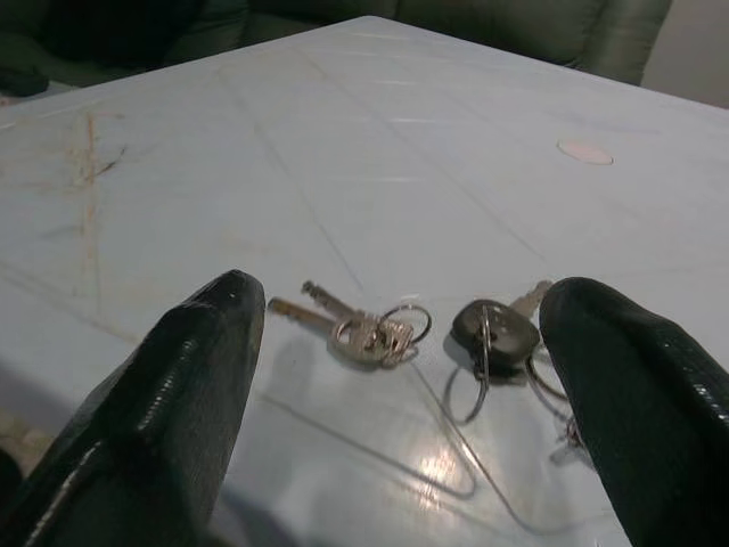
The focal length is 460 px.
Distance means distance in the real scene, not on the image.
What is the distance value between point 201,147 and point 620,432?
0.951ft

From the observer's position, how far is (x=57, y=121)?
0.985ft

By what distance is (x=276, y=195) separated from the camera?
0.882ft

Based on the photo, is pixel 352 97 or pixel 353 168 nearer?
pixel 353 168

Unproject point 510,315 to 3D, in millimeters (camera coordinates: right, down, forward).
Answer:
(66, 22, 204)

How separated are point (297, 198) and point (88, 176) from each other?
0.12 meters

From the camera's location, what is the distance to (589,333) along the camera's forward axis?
8.4 cm

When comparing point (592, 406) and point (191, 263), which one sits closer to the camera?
point (592, 406)

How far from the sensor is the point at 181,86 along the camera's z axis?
38.6 cm

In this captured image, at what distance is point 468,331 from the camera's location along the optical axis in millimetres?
194

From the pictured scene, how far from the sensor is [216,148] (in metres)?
0.30

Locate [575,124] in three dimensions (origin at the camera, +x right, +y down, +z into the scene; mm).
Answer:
(220, -144, 473)

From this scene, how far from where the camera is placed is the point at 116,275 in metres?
0.20

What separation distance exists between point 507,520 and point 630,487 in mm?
80

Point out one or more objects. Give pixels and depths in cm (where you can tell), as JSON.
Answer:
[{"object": "ring", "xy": [428, 324]}, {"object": "black-headed key", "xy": [496, 327], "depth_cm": 19.6}]

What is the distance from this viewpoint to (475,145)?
381 millimetres

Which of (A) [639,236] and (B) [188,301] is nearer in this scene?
(B) [188,301]

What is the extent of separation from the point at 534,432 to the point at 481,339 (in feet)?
0.14
